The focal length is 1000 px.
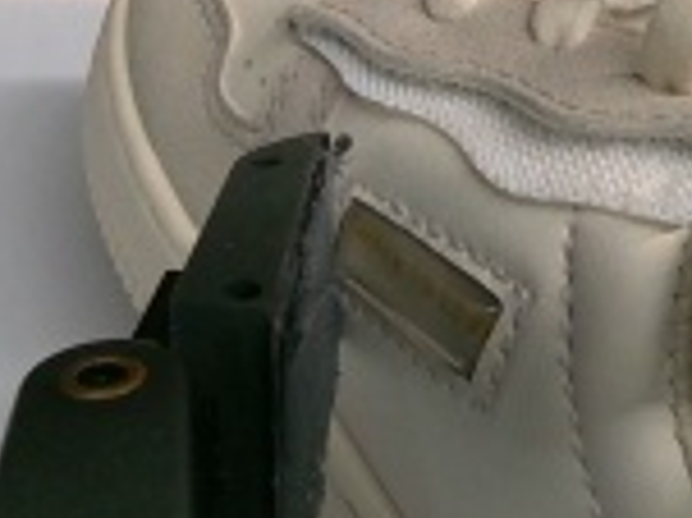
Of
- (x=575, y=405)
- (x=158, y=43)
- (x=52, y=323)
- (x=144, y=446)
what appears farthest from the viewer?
(x=52, y=323)

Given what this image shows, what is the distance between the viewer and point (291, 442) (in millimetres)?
80

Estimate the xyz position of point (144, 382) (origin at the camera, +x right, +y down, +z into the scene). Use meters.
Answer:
(-0.014, 0.008, 0.071)

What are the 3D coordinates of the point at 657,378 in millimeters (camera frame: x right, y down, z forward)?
(27, 10, 86)

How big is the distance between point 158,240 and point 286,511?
0.185ft

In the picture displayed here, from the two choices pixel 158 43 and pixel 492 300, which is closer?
pixel 492 300

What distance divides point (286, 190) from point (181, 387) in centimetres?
2.6

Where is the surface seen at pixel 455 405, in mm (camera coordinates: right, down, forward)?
(10, 14, 94)

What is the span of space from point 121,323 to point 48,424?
11.2 cm

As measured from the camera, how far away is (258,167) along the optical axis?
0.314 feet

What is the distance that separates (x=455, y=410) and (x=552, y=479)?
0.036 feet

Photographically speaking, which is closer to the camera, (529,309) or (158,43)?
(529,309)

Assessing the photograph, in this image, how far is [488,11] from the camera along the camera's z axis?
121mm

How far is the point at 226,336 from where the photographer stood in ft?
0.244

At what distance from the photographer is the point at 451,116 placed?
0.099 meters

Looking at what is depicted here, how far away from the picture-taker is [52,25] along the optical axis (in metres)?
0.217

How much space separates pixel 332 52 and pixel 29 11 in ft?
0.415

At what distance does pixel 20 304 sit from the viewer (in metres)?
0.173

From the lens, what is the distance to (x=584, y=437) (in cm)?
8.7

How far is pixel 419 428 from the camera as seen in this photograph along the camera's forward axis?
0.315ft

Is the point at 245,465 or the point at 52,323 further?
the point at 52,323

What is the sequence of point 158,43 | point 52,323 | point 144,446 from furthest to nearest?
1. point 52,323
2. point 158,43
3. point 144,446
